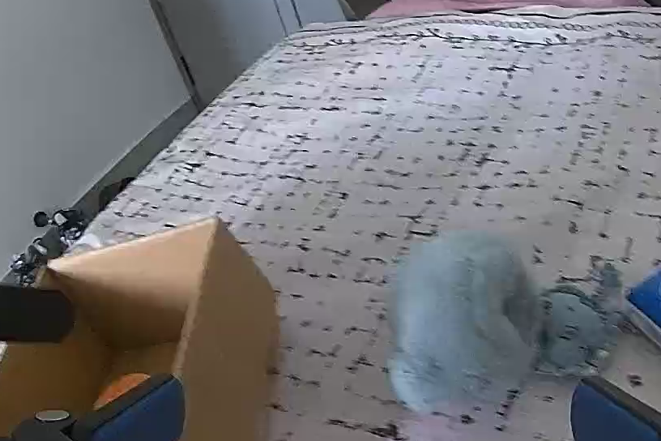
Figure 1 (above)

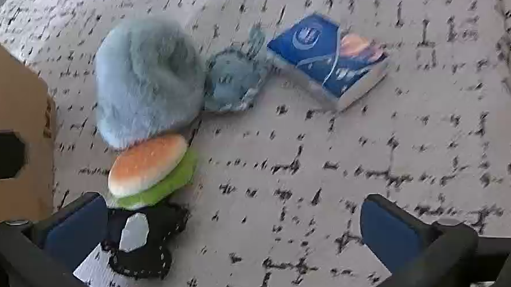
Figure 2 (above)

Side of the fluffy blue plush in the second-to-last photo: right.
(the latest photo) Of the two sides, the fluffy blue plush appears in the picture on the left.
